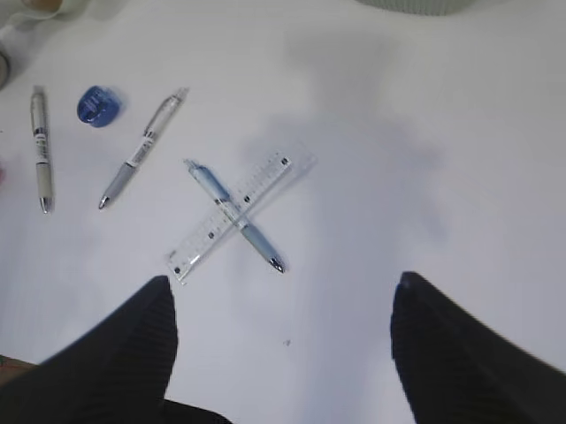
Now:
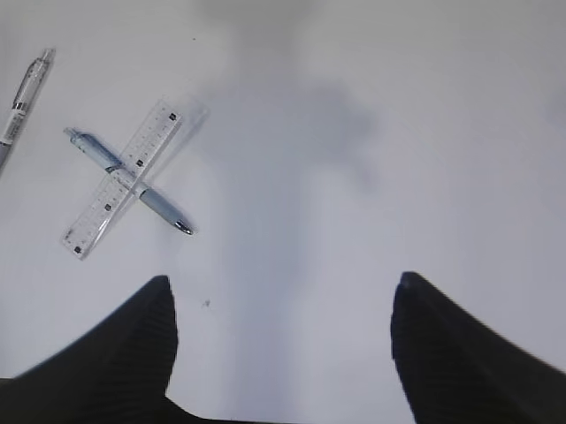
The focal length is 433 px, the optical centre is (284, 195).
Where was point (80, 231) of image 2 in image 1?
[182, 254]
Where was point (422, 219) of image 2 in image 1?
[522, 297]
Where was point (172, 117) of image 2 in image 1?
[284, 162]
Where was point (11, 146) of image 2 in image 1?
[135, 168]
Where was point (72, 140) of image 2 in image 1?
[190, 171]
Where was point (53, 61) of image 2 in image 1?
[185, 99]
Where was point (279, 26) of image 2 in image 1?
[395, 90]
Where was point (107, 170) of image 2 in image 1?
[216, 201]
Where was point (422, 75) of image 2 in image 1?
[536, 151]
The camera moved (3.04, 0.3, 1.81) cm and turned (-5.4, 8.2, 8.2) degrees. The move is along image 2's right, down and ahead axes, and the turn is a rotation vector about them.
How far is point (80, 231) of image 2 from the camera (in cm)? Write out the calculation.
Same point in image 1: (182, 254)
Lens distortion: small
Without the rotation = (182, 254) rotated by (5.4, -8.2, -8.2) degrees = (122, 233)
Shift in x = 122 − 80 = 42 px
Pixels from centre = 122 − 284 = -162 px
Depth = (focal length × move right − pixels from centre × move ahead) / shift = (433 × 3.04 − (-162) × 1.81) / 42 = (1316.32 − (-293.22)) / 42 = 1609.54 / 42 = 38.3 cm
